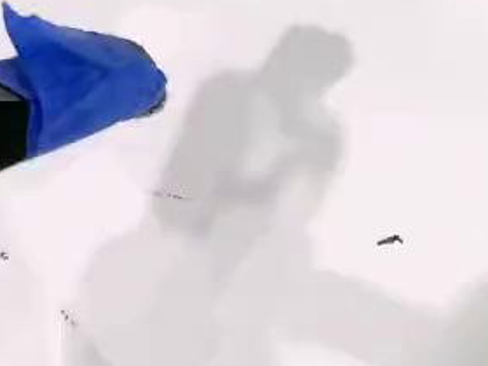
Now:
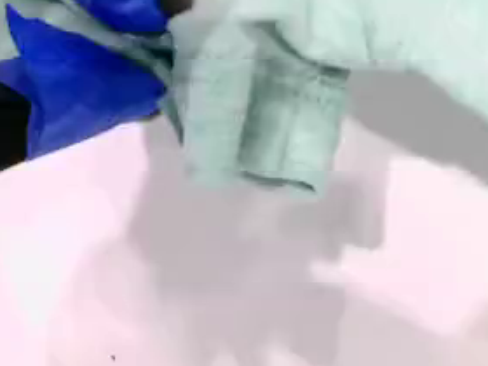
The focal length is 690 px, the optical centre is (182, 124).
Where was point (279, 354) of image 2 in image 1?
[308, 68]
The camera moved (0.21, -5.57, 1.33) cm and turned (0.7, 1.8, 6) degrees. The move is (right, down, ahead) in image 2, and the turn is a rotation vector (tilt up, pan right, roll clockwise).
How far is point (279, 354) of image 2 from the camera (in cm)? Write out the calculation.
Match in image 1: (308, 68)
Lens distortion: small
Corrected for the turn = (308, 68) rotated by (-0.7, -1.8, -6) degrees = (280, 65)
Disparity in y = 65 − 354 = -289 px
Pixels from centre = 65 − 124 = -59 px
Depth = (focal length × move down − pixels from centre × move ahead) ÷ disparity = (690 × (-5.57) − (-59) × 1.33) ÷ (-289) = (-3843.3 − (-78.47)) ÷ (-289) = -3764.83 ÷ (-289) = 13.0 cm
